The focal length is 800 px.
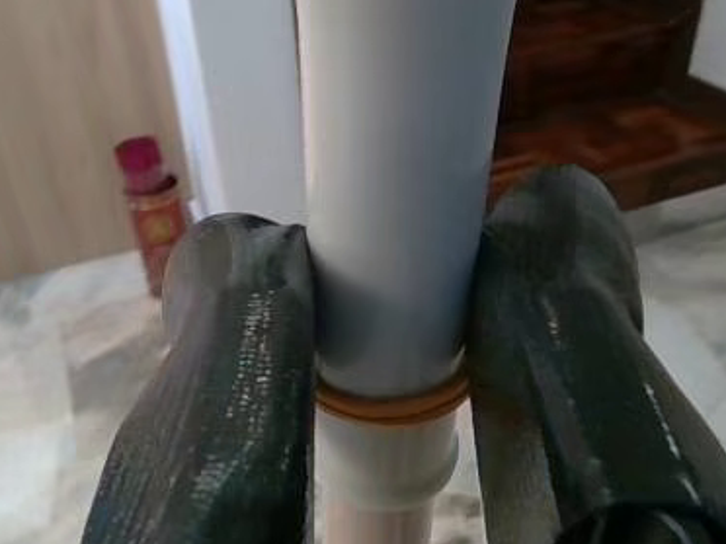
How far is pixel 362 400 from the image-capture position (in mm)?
95

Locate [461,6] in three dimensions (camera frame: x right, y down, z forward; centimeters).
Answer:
(0.9, -2.4, 7.1)

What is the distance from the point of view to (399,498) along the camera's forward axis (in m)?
0.115

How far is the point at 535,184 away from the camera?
11.1 cm

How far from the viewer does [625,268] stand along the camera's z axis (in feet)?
0.320

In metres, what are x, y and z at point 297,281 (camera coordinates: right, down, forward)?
(-0.007, 0.001, 0.080)

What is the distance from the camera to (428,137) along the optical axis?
80 mm

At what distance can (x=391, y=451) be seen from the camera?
0.101 metres

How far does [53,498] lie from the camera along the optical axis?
114.7 centimetres

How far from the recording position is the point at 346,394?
9.6cm

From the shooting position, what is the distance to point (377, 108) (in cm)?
7.6

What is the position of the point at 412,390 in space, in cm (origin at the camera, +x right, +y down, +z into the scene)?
(0.6, 1.4, 9.5)
